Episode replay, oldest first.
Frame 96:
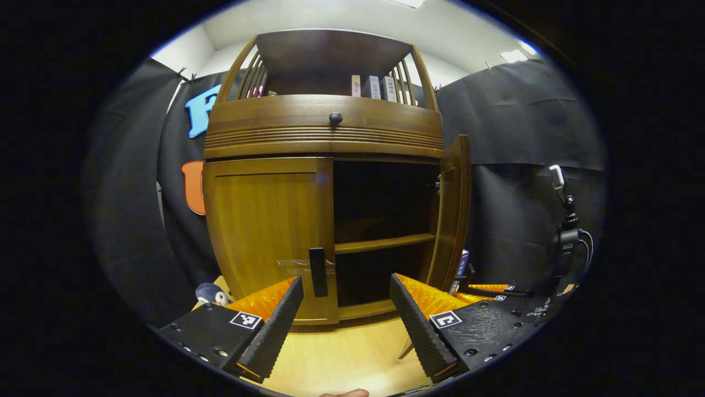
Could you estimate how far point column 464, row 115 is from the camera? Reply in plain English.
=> 82.1 cm from the camera.
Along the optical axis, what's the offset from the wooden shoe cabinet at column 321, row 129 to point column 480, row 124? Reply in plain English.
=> by 40.7 cm
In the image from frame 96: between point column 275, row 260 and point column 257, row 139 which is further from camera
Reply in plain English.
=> That would be point column 275, row 260.
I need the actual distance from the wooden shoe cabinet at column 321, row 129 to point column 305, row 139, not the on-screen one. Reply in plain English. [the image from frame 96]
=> Roughly 4.0 cm.
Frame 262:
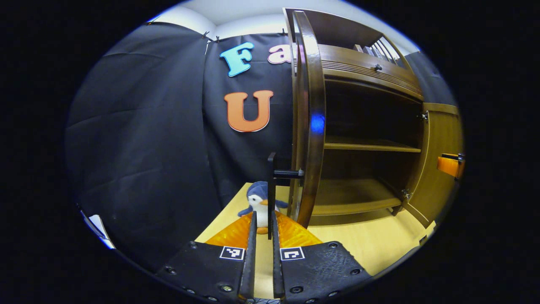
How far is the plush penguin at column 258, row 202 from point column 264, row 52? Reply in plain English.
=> Roughly 98.2 cm in a straight line.
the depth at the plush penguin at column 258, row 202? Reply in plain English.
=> That's 39.9 cm.
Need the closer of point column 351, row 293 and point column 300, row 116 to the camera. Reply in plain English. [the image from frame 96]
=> Point column 300, row 116 is nearer the lens.
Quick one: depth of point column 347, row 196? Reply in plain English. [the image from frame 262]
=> About 48.5 cm from the camera.
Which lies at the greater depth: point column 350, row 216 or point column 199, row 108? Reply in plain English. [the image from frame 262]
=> Farther: point column 199, row 108
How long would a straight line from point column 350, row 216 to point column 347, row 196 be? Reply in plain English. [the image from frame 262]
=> Around 10.2 cm.
